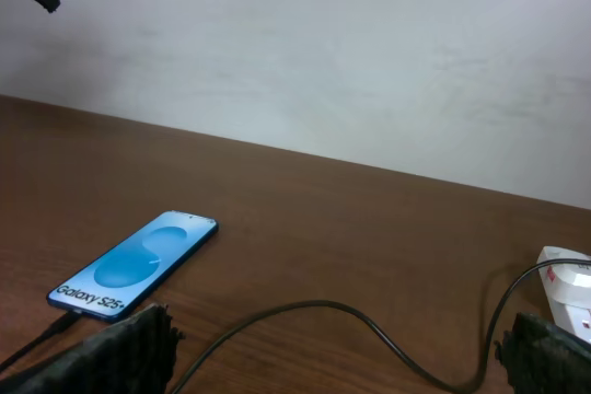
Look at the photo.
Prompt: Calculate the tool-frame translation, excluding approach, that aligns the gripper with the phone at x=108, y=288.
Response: Left 0.211 m / down 0.135 m.

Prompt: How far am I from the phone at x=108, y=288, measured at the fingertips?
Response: 0.308 m.

